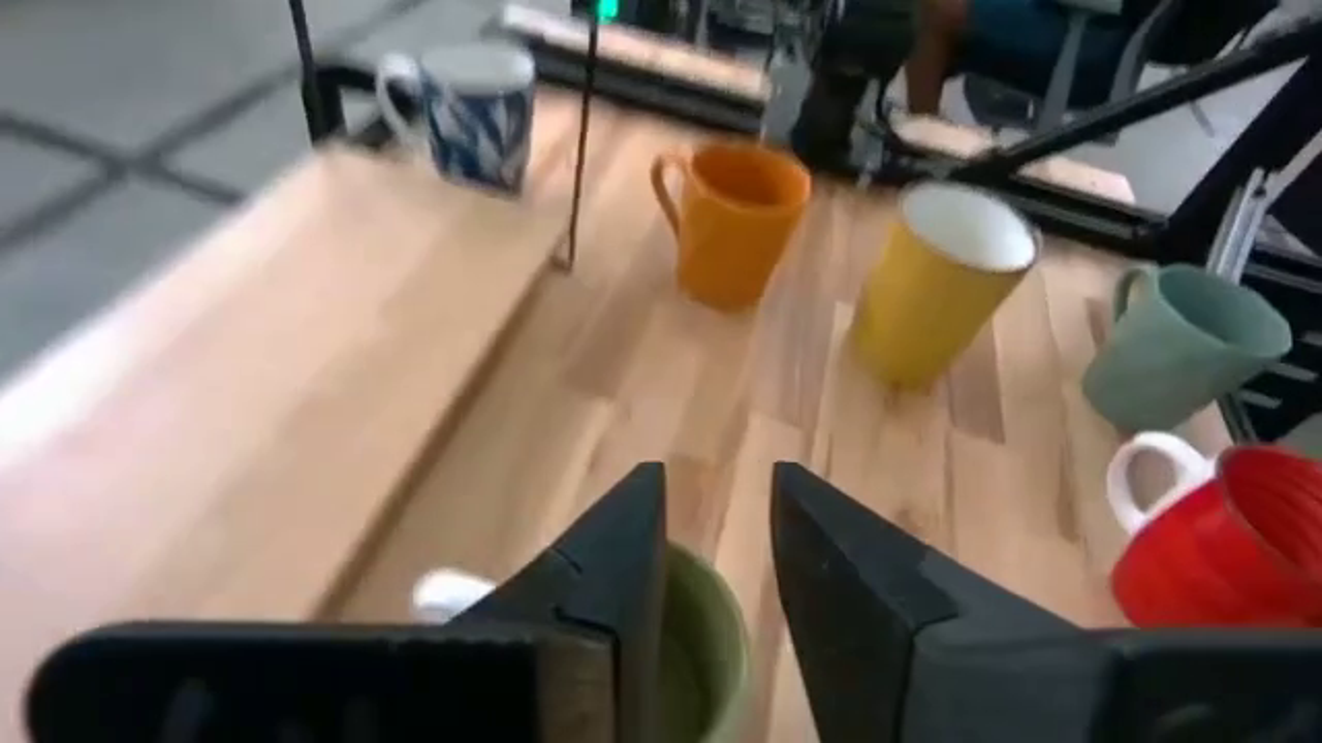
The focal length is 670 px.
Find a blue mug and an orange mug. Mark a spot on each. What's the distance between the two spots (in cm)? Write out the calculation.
Blue mug: pixel (469, 81), depth ≈ 46.4 cm
Orange mug: pixel (736, 215), depth ≈ 44.2 cm
Difference in the image plane ≈ 20.8 cm
Depth difference = 46.4 - 44.2 = 2.2 cm
Distance = sqrt(difference in the image plane^2 + depth difference^2) = sqrt(20.8^2 + 2.2^2) = 20.9 cm
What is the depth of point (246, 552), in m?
0.29
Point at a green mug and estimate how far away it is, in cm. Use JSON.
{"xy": [1168, 378], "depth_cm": 45.6}
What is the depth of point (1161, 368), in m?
0.46
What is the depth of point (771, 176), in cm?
49.2
